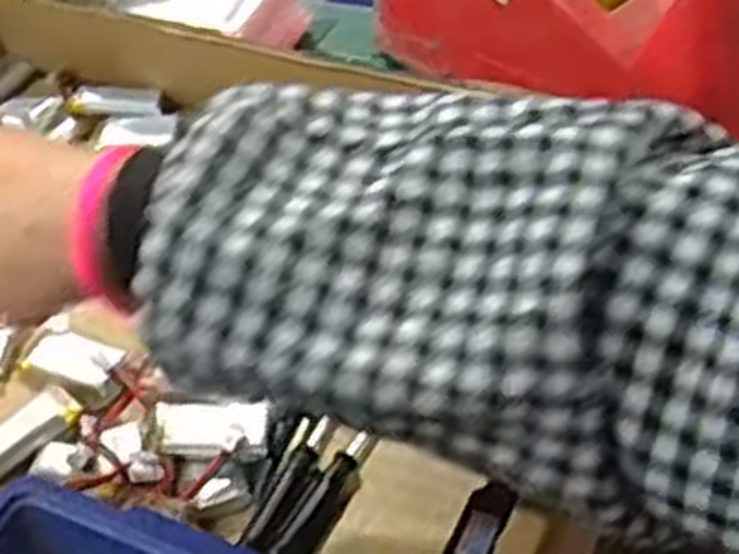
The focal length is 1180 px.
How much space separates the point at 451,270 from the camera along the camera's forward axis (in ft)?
0.97

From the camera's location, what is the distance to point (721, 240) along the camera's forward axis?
0.28 m

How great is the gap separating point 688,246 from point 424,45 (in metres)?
0.29

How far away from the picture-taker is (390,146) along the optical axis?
31.9 centimetres

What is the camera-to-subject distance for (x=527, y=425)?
0.934 ft

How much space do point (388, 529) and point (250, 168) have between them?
0.492 feet

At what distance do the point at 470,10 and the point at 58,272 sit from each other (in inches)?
9.79

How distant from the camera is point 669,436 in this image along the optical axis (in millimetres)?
282

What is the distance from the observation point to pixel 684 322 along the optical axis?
0.28 m

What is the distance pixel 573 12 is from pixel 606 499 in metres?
0.23

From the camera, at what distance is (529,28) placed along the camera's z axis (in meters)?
0.49

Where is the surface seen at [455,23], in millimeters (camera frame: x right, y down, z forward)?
(39, -114, 520)

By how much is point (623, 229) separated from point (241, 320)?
9.7 cm

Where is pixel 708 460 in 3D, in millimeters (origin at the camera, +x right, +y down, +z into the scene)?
(79, 42, 277)

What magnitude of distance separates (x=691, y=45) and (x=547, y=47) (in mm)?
71

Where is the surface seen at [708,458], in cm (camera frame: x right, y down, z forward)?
(7.9, 4.1, 27.7)

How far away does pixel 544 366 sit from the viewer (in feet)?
0.91

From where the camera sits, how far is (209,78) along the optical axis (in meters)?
0.55
